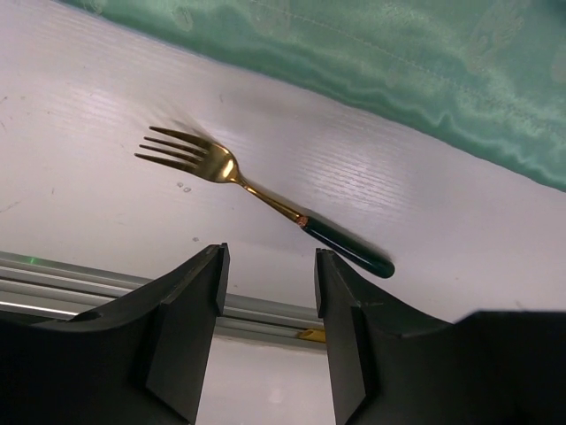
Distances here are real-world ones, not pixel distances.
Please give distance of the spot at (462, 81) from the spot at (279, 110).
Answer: That's roughly 95 mm.
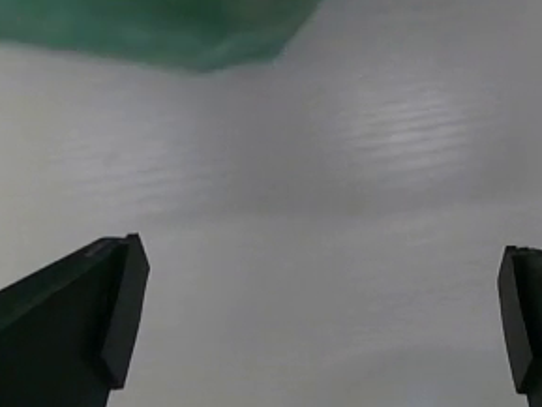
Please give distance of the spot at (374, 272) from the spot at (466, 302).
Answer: That's roughly 41 mm.
